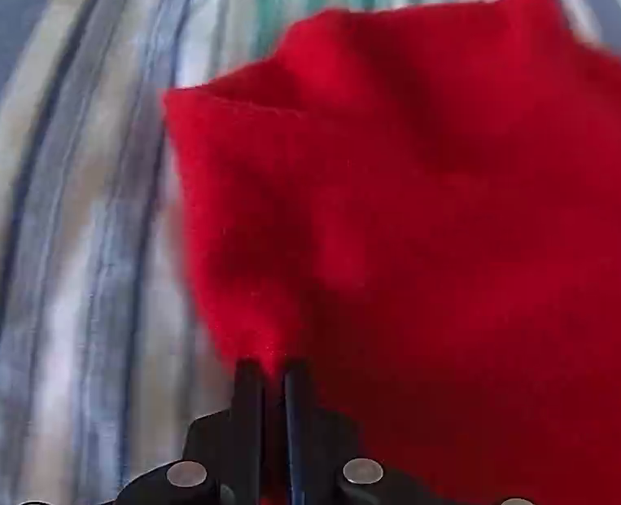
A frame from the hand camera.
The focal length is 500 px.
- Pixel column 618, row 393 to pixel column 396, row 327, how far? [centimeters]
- 7.1 centimeters
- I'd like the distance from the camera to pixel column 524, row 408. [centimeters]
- 12.2 centimeters
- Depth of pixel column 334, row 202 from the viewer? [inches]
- 5.1 inches
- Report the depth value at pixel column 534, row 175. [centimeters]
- 14.7 centimeters
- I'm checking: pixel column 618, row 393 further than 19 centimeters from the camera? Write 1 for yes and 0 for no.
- 0
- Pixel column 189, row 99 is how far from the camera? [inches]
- 5.5 inches
